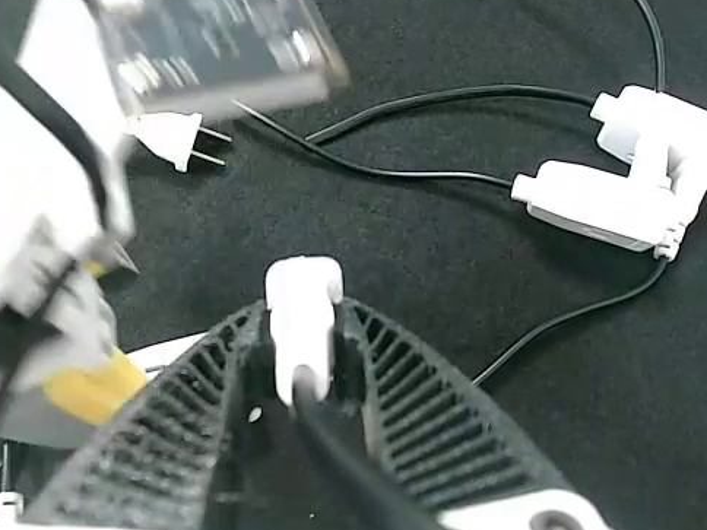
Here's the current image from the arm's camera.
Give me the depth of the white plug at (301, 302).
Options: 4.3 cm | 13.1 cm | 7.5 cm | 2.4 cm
13.1 cm
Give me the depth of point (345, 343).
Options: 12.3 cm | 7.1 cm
12.3 cm
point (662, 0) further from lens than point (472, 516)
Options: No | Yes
Yes
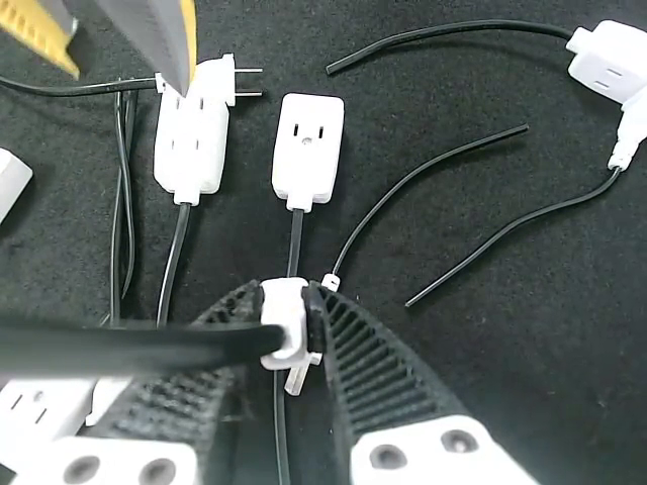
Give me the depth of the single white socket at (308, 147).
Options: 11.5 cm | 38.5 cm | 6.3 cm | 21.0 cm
21.0 cm
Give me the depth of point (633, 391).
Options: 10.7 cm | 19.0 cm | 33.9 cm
19.0 cm
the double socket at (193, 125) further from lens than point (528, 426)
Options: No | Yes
Yes
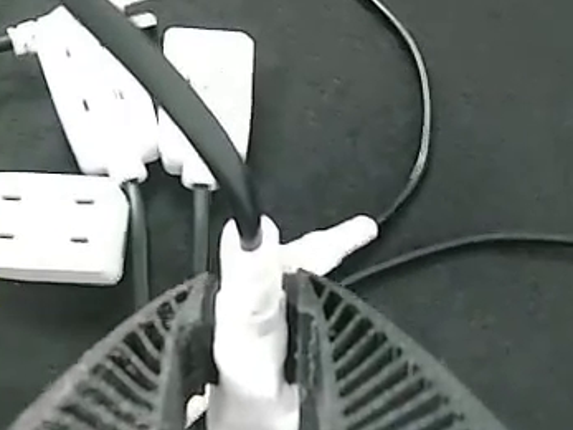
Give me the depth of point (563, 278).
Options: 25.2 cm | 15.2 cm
25.2 cm
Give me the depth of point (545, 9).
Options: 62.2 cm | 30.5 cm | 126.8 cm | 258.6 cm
30.5 cm
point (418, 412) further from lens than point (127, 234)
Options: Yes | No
No
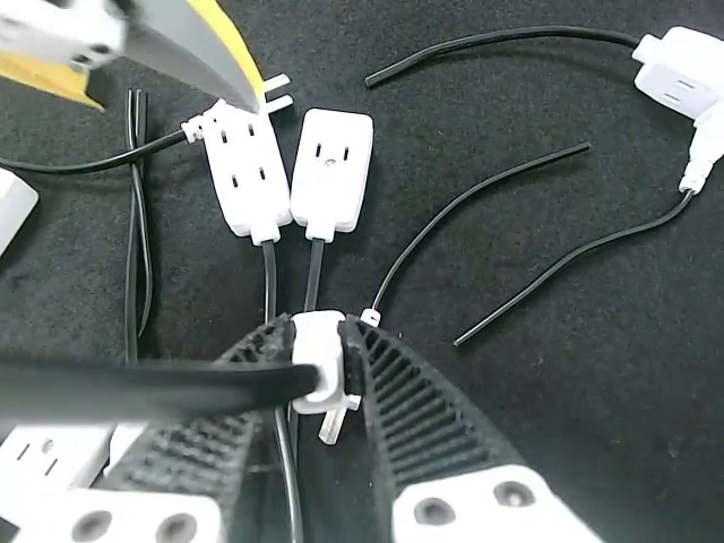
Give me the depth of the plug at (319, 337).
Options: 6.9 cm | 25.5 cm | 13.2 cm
13.2 cm
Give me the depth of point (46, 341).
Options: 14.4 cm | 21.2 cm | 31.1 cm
21.2 cm
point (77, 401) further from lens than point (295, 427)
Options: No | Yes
No
